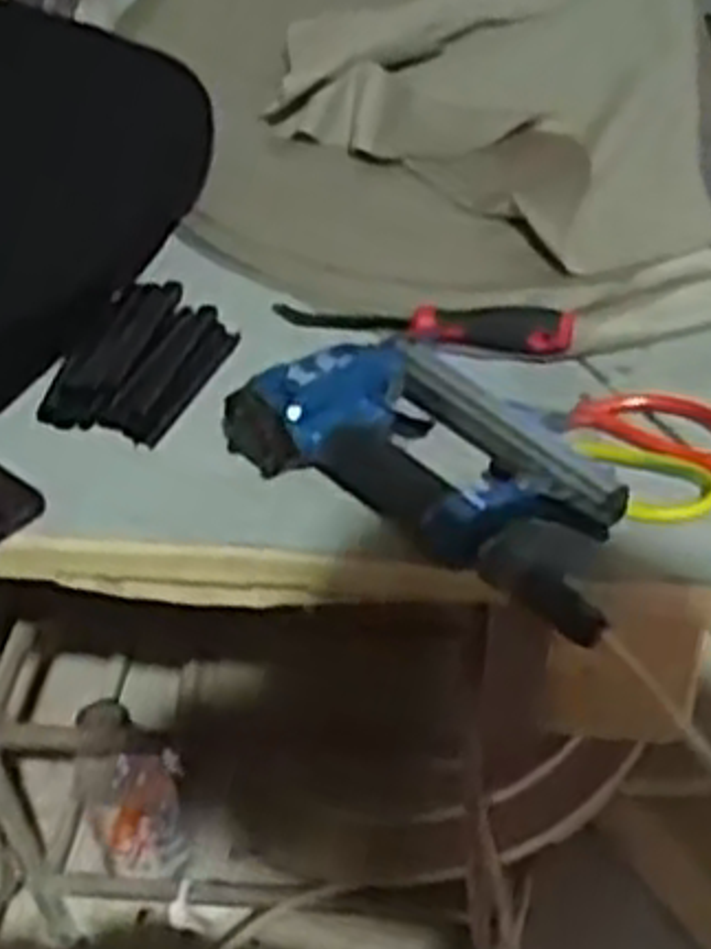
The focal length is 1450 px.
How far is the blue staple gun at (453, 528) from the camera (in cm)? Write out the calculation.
Edges: (223, 417), (608, 624)
True size: about 24.4 cm
Size in the image = sqrt((608 - 223)^2 + (624 - 417)^2) = 437 px
Depth = focal length * true size / size in the image = 1450 * 24.4 / 437 = 81.0 cm
